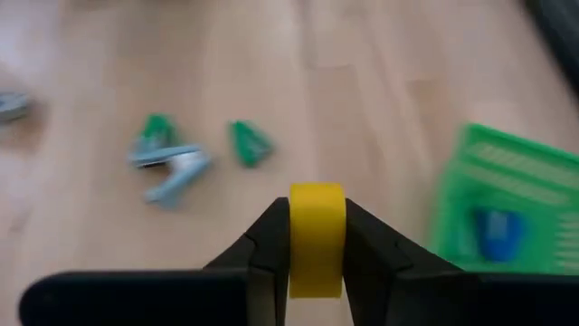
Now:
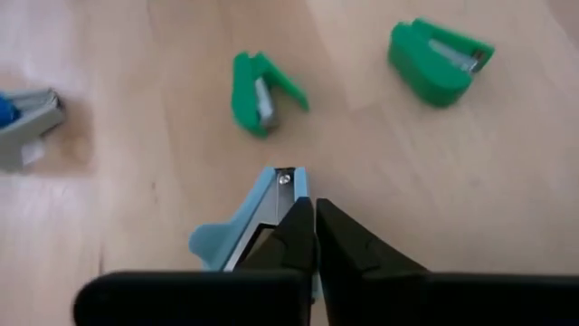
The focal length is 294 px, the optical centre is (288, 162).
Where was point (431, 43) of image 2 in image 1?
[244, 135]
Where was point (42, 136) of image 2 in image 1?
[9, 121]
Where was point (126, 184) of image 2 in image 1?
[59, 166]
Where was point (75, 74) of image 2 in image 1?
[46, 87]
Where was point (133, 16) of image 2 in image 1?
[98, 63]
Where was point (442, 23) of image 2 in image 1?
[263, 125]
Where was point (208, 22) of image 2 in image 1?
[144, 83]
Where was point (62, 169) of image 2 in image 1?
[16, 146]
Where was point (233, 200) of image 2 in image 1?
[123, 190]
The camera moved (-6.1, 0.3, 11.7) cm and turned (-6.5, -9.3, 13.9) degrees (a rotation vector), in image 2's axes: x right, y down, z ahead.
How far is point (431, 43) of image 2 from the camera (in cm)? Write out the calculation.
Same point in image 1: (244, 135)
Lens distortion: small
Without the rotation = (244, 135) rotated by (6.5, 9.3, -13.9) degrees = (282, 107)
Shift in x = 282 - 431 = -149 px
Pixels from centre = 282 - 288 = -6 px
Depth = (focal length * move right - pixels from centre * move ahead) / shift = (294 * (-6.1) - (-6) * 11.7) / (-149) = (-1793.4 - (-70.2)) / (-149) = -1723.2 / (-149) = 11.6 cm
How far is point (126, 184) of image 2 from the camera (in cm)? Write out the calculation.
Same point in image 1: (59, 166)
Lens distortion: small
Without the rotation = (59, 166) rotated by (6.5, 9.3, -13.9) degrees = (131, 178)
Shift in y = 178 - 184 = -6 px, too small to triangulate
Estimated depth ≈ 15.2 cm
